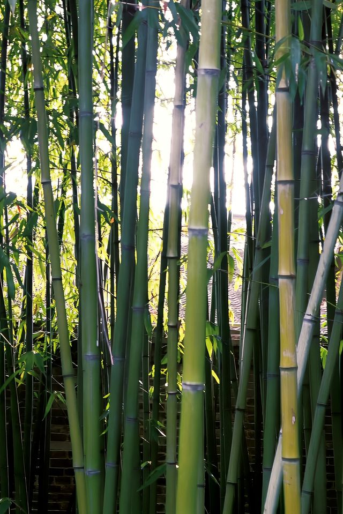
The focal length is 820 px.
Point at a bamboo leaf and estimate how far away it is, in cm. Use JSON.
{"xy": [133, 27], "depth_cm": 285.5}
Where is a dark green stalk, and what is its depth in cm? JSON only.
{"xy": [54, 262], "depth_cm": 284.8}
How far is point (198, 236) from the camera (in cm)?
223.5
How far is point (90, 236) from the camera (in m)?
2.752
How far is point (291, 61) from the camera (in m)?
2.513
